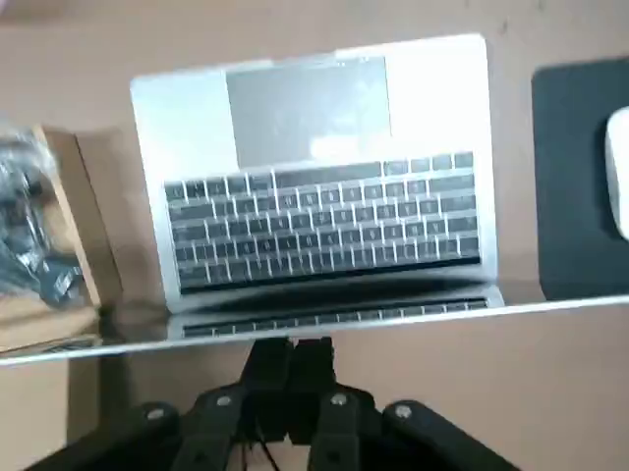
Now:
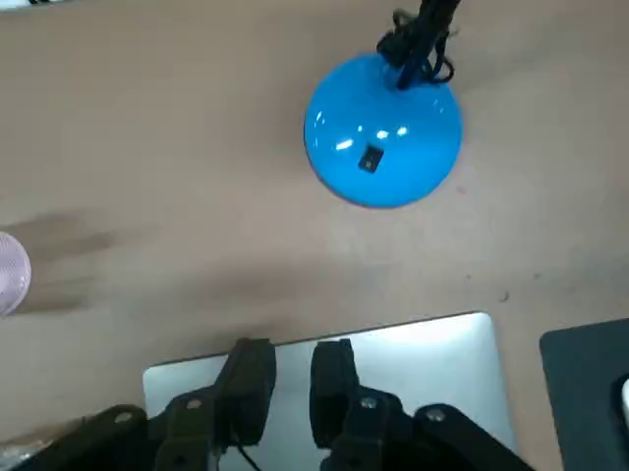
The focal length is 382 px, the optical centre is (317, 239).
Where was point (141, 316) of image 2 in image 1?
[127, 26]
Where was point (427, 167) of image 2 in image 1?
out of view
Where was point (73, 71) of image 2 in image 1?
out of view
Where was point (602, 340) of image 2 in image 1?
[599, 79]
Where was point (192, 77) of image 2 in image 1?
out of view
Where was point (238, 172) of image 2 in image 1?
out of view
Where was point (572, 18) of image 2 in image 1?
out of view
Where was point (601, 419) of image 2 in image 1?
[581, 158]
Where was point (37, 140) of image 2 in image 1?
out of view
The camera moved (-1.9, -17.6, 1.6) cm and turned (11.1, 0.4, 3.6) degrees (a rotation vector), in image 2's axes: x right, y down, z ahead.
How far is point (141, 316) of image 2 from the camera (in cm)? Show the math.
Same point in image 1: (127, 26)
Lens distortion: small
With the camera's turn undone = (127, 26) rotated by (-11.1, -0.4, -3.6) degrees = (129, 125)
Disparity in y = 125 - 316 = -191 px
Pixels from centre = 125 - 239 = -114 px
Depth = (focal length * move down - pixels from centre * move ahead) / disparity = (382 * (-17.6) - (-114) * 1.6) / (-191) = (-6723.2 - (-182.4)) / (-191) = -6540.8 / (-191) = 34.2 cm
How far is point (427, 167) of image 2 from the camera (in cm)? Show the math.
Same point in image 1: out of view, so can't triangulate
Depth: about 33.0 cm
